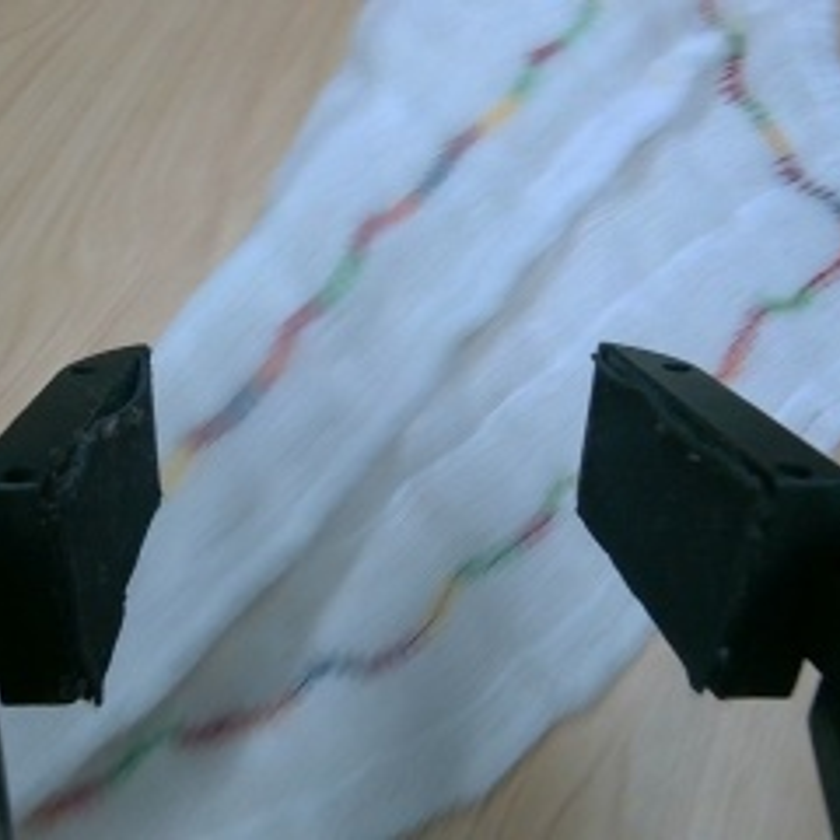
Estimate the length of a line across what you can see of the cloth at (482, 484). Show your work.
Physical size ≈ 13.0 cm
Endpoints: (263, 223), (628, 657)
Size in pixels = √((628 − 263)² + (657 − 223)²) = 567 px
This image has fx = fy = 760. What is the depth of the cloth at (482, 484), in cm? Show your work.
Depth = focal length × physical size / size in pixels = 760 × 13.0 / 567 = 17.4 cm
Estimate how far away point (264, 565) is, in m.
0.157
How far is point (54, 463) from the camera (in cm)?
7.6
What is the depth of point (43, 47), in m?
0.233
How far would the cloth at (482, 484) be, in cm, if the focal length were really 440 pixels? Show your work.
Depth = focal length × physical size / size in pixels = 440 × 13.0 / 567 = 10.1 cm
